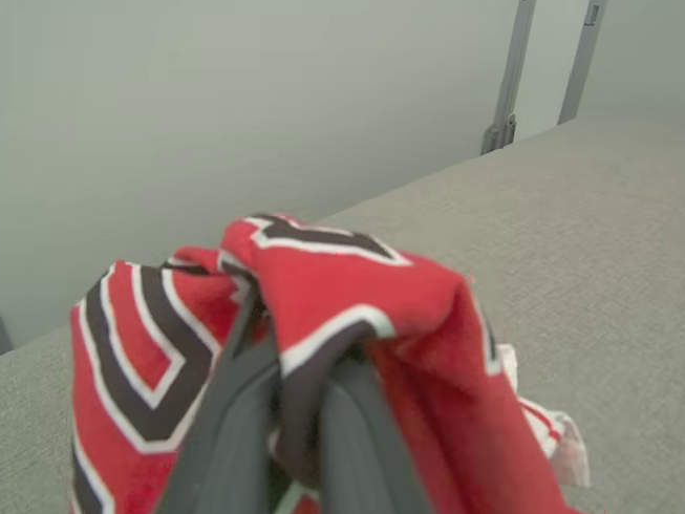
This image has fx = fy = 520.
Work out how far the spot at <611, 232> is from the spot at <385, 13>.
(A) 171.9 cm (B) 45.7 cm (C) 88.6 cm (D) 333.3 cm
(B)
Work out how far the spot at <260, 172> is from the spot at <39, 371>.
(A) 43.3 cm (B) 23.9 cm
(A)
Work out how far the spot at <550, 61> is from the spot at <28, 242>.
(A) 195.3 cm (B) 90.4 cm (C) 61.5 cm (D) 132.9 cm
(B)
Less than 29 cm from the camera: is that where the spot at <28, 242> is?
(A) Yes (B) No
(B)
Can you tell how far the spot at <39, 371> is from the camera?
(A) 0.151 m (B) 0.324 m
(B)
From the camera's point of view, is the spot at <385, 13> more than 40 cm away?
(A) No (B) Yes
(B)
